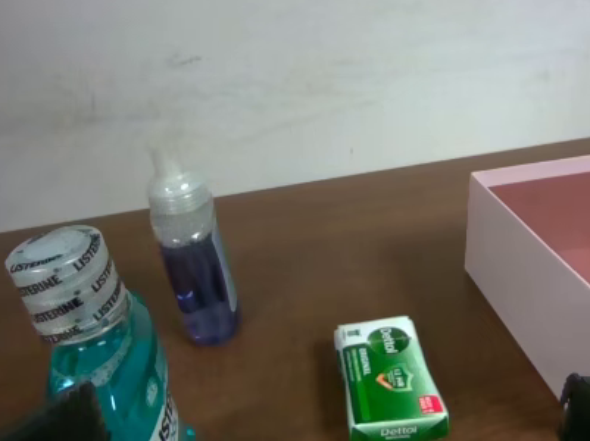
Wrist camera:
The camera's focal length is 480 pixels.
I'm trying to figure out which is farther from the gripper's fingertips, the teal mouthwash bottle at (103, 368) or the green packet at (389, 382). Which is it?
1) the teal mouthwash bottle
2) the green packet
Answer:
2
Looking at this image, is the green packet at (389, 382) placed to the right or the left of the purple spray bottle at (193, 257)?
1) left
2) right
Answer:
2
When the teal mouthwash bottle at (103, 368) is the comparison point, does the purple spray bottle at (193, 257) sit farther from the camera or closer to it?
1) closer
2) farther
Answer:
2
Should the purple spray bottle at (193, 257) go down or up in the frame in order to reach the green packet at (389, 382)?
1) up
2) down
Answer:
2
